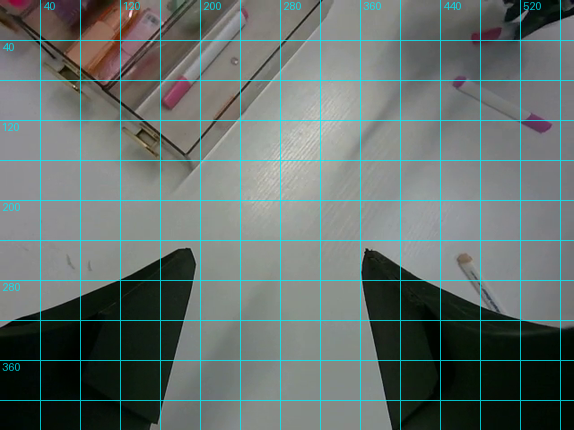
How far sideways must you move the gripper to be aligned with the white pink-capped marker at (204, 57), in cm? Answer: 7.4cm left
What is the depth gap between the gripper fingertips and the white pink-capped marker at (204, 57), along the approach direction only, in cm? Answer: Roughly 25.2cm
